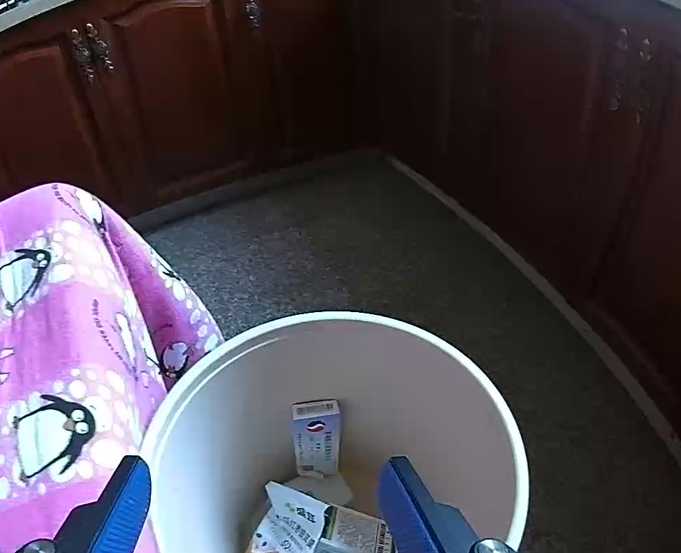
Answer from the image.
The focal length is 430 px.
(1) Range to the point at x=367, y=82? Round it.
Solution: 130 centimetres
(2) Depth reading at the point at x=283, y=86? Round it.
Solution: 119 centimetres
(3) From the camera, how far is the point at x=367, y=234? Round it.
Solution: 120 centimetres
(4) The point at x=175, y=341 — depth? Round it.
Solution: 42 centimetres
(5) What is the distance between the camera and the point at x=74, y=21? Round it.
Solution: 78 centimetres
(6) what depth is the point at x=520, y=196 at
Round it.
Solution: 97 centimetres
